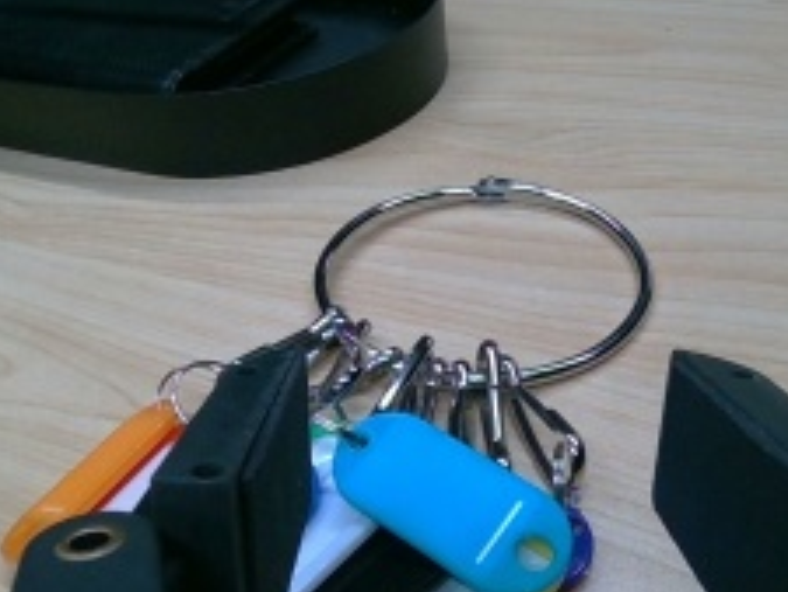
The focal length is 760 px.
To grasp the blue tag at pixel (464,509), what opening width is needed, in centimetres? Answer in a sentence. Width-wise, the blue tag at pixel (464,509) comes in at 2.0 centimetres.
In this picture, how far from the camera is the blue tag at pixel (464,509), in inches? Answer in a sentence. The depth of the blue tag at pixel (464,509) is 5.2 inches.
